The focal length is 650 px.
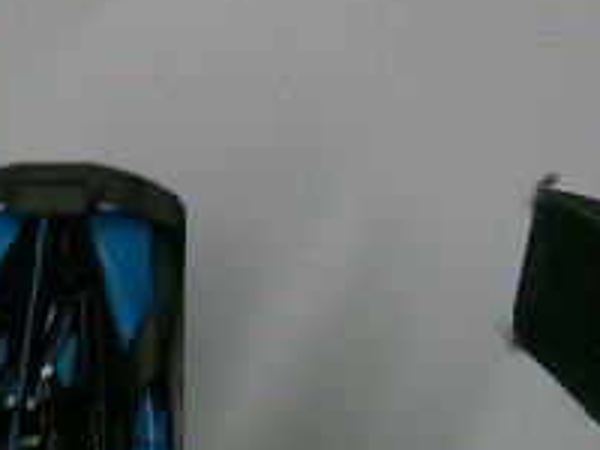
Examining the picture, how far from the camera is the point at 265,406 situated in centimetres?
17.0

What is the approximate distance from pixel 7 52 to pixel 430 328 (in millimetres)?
163

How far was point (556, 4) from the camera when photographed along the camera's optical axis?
249 mm

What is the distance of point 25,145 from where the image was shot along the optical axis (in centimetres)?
19.5

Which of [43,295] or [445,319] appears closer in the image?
[43,295]

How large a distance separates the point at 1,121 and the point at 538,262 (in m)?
0.167

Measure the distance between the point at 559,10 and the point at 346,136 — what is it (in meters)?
0.098

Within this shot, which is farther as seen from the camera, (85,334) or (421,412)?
(421,412)

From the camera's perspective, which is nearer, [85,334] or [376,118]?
[85,334]

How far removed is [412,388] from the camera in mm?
178

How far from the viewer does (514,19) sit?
0.802 feet

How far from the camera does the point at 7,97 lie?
203 mm

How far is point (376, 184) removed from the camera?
20.5cm

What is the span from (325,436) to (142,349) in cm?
5.6

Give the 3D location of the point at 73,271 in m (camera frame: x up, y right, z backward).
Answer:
(-0.011, -0.051, -0.141)

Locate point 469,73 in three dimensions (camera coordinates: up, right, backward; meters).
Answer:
(0.051, 0.055, -0.230)

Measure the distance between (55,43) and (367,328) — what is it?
14.1cm

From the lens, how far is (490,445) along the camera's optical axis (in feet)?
0.572

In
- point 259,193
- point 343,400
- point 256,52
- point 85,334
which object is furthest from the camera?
point 256,52

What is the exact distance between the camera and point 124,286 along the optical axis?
0.141 metres

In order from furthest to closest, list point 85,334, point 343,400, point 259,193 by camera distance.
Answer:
point 259,193
point 343,400
point 85,334

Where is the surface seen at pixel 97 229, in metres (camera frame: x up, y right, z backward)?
(-0.001, -0.046, -0.145)

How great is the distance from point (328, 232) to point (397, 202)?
0.024 m
